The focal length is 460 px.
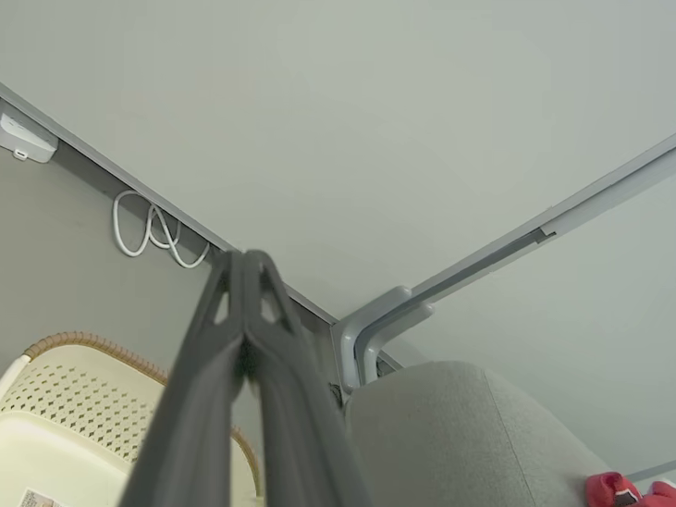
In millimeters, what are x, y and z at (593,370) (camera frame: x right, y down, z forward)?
(587, 272, 1167)

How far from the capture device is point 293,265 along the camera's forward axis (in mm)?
867

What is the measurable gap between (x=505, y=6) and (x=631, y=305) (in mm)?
701

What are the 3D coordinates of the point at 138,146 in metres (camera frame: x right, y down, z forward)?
(-0.313, -0.169, 0.663)

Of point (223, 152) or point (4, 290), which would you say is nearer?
point (4, 290)

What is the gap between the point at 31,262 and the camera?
55.3 cm

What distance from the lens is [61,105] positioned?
602 millimetres

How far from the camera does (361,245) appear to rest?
0.848 metres

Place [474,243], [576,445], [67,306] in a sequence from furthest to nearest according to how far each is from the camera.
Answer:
[474,243] > [576,445] > [67,306]

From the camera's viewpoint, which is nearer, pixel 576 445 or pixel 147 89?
pixel 147 89

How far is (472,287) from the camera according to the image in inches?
37.67

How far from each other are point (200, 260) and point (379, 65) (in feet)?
1.554

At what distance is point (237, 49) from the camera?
58.7 cm

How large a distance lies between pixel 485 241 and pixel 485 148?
0.645 feet

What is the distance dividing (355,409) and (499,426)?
21.8cm

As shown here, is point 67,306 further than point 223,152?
No

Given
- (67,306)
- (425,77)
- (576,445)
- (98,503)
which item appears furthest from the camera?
(576,445)

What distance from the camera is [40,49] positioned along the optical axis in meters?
0.547

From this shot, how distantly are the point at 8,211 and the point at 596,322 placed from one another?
3.705 feet

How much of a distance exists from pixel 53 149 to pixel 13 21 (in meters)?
0.202

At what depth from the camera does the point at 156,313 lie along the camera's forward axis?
0.691 metres

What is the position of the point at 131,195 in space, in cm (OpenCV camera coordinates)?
(-38.4, -10.8, 78.9)

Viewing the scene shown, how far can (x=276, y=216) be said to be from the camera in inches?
30.90
